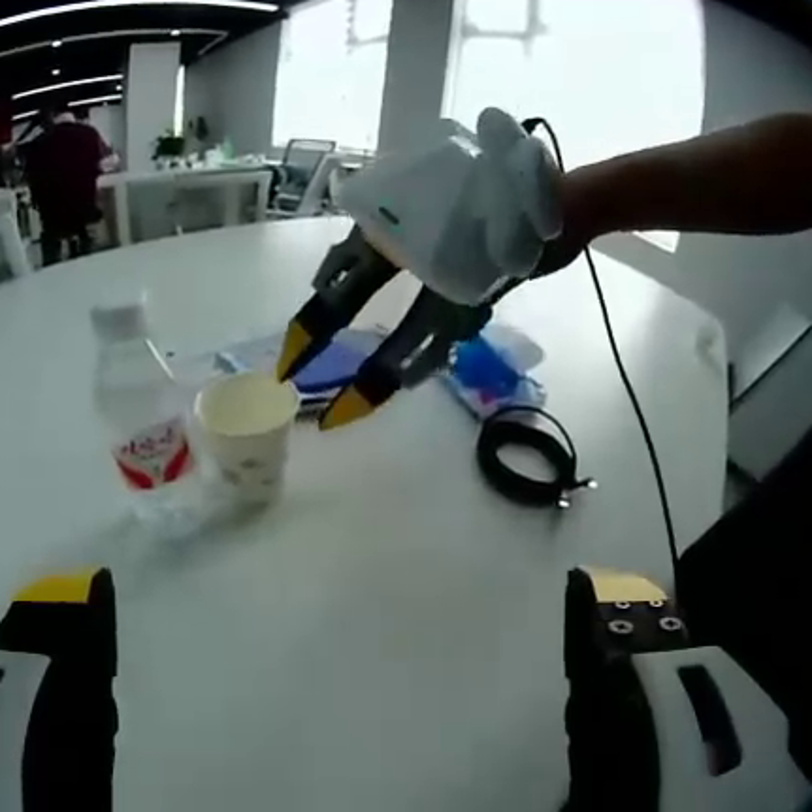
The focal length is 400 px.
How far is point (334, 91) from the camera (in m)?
3.010
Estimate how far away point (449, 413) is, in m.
0.396
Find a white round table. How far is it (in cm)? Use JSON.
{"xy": [398, 605], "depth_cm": 23.5}
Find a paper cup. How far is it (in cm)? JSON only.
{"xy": [243, 438], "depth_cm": 24.9}
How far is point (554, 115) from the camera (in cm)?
176.4
